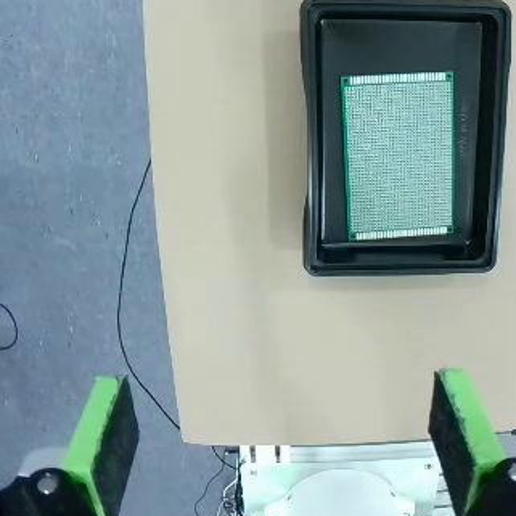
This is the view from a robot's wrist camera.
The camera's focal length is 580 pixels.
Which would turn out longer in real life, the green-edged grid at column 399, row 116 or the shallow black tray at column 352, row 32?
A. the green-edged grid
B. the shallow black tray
B.
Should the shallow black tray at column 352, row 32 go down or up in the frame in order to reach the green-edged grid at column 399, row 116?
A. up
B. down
B.
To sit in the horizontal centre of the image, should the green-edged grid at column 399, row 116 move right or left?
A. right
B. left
B.
